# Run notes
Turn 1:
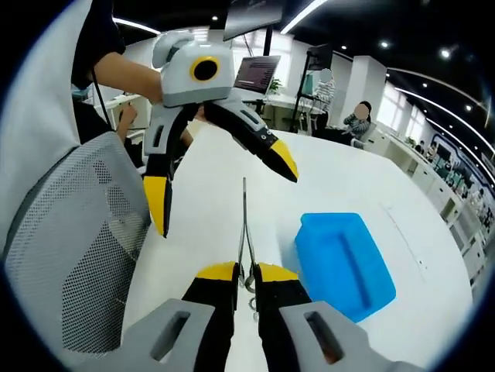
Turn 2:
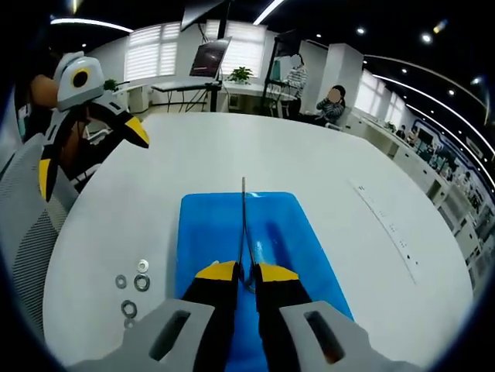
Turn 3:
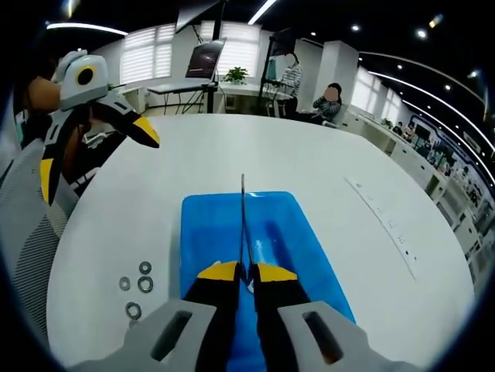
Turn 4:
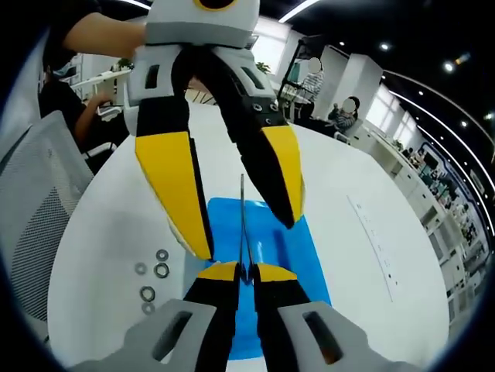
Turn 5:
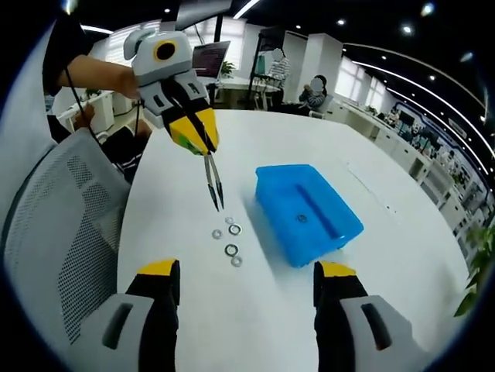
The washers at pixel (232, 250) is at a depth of 209 millimetres.
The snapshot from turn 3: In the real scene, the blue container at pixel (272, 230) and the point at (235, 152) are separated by 216 millimetres, point to point.
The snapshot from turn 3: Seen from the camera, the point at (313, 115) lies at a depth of 1894 millimetres.
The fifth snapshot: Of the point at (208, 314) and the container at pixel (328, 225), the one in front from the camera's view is the point at (208, 314).
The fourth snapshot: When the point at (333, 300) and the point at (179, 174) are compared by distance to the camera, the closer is the point at (179, 174).
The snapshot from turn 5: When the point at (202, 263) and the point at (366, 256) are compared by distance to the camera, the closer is the point at (202, 263).
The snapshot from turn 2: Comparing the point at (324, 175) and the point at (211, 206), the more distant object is the point at (324, 175).
